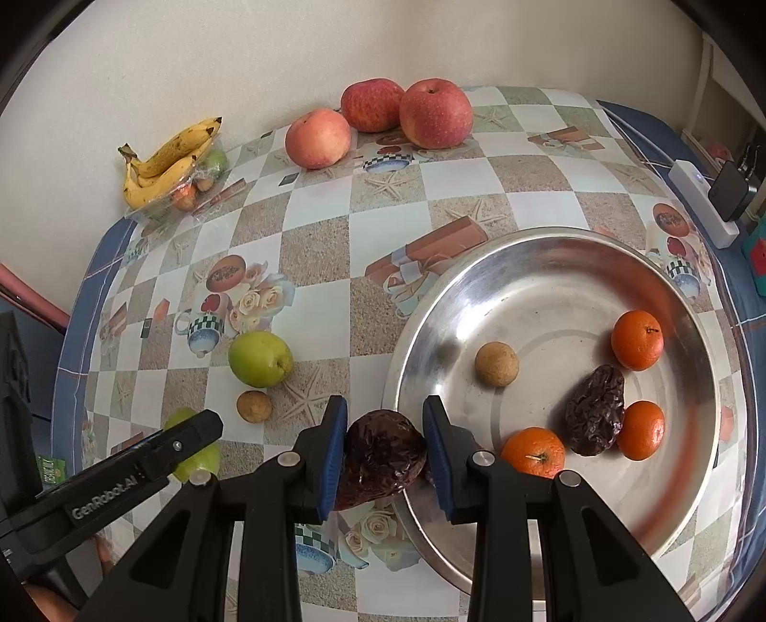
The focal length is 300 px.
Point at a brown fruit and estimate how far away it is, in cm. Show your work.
Location: (497, 363)
Endpoints: (496, 341), (496, 388)
Size in pixels = 388 - 341 = 47 px
Real size ~ 2.6 cm
Distance = focal length * real size / size in pixels = 300 * 2.6 / 47 = 16.6 cm
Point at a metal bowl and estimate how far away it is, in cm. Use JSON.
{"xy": [526, 259], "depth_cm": 17.1}
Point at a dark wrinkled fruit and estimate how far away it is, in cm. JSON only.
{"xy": [381, 461], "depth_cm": 10.7}
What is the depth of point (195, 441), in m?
0.124
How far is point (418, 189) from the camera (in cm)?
23.3
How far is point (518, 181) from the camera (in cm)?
21.3
